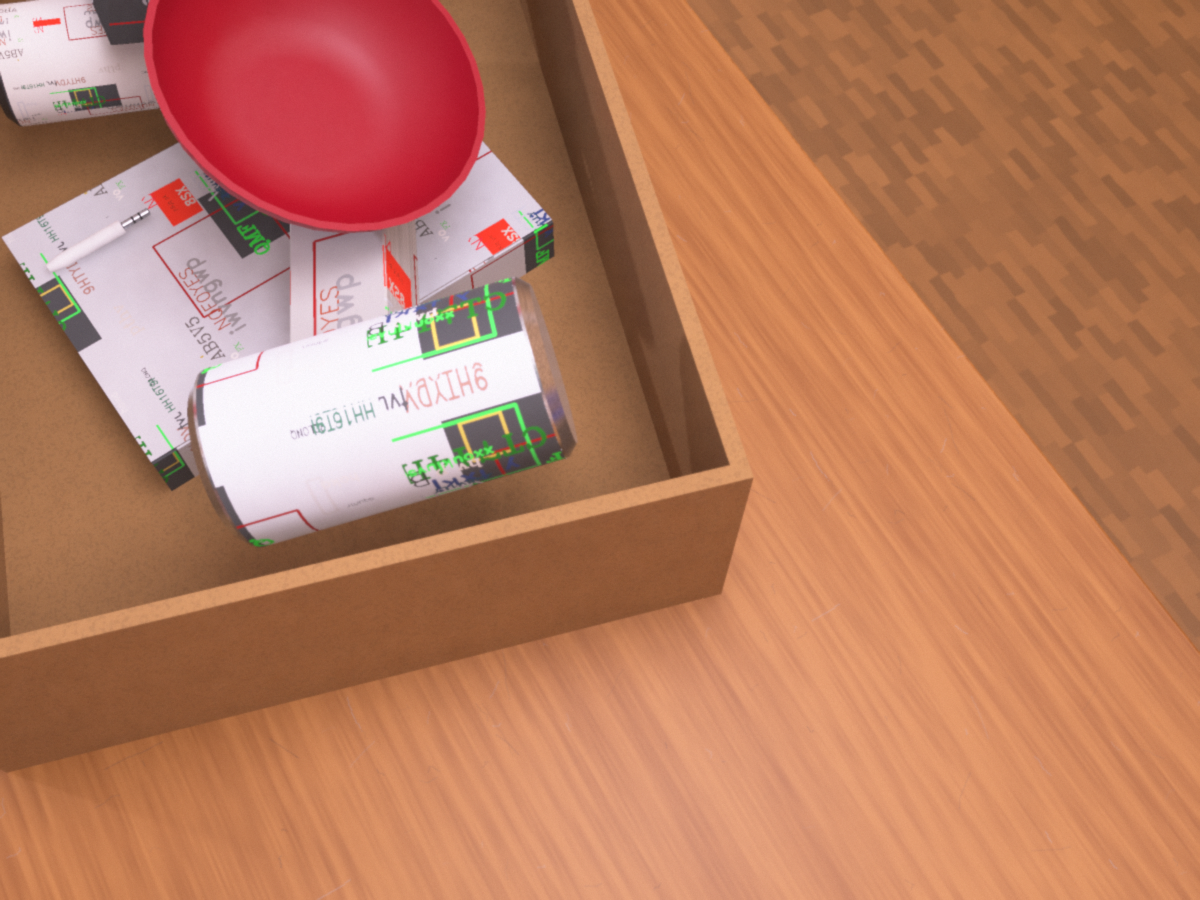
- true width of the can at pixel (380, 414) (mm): 64
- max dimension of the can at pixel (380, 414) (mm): 123
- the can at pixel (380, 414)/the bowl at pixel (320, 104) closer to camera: can
